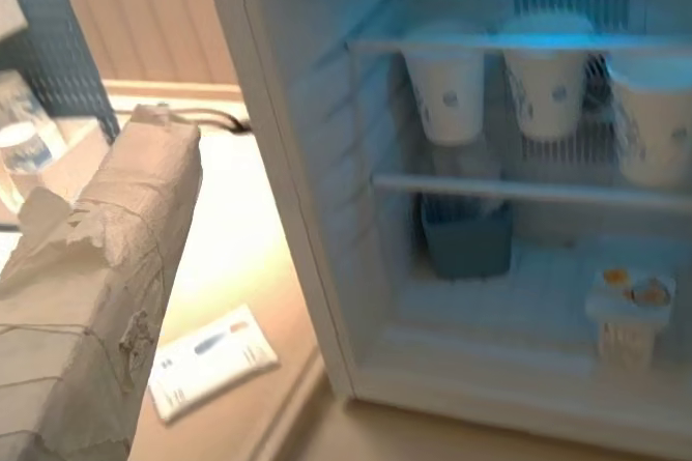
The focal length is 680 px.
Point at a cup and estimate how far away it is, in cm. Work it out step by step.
Position in the image: (661, 83)
Edges: (662, 53), (662, 186)
Span in pixels = 186 - 53 = 133 px
Physical span: about 9.7 cm
Depth = focal length * physical span / span in pixels = 680 * 9.7 / 133 = 49.6 cm
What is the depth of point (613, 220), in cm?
67.2
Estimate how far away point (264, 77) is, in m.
0.433
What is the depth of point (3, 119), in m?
0.931
